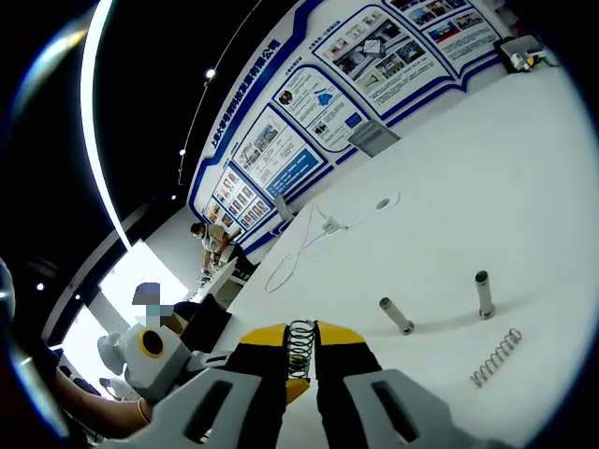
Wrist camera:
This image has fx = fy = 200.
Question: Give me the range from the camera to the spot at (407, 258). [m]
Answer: 0.26m.

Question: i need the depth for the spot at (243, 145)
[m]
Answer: 2.60m.

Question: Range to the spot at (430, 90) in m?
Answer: 1.23m.

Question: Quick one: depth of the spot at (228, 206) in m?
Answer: 3.68m.

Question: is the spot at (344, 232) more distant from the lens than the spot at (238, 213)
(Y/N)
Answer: N.

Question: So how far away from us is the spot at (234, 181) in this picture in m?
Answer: 3.18m.

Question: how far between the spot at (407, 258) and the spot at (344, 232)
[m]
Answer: 0.26m.

